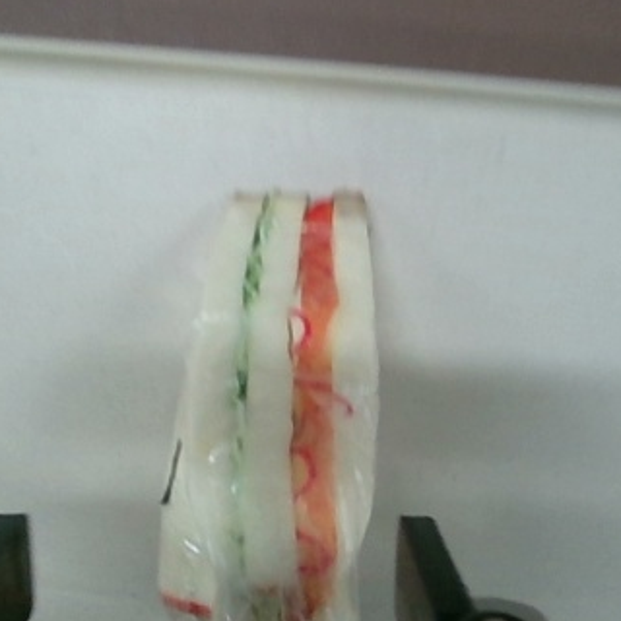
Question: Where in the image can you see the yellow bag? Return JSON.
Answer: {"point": null}

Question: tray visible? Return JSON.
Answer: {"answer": true}

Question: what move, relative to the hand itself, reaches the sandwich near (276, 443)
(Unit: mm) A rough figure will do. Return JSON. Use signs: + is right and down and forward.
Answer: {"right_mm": 13, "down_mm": -10, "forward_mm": 30}

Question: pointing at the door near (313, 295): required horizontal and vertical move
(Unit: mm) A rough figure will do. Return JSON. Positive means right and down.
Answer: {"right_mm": null, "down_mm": null}

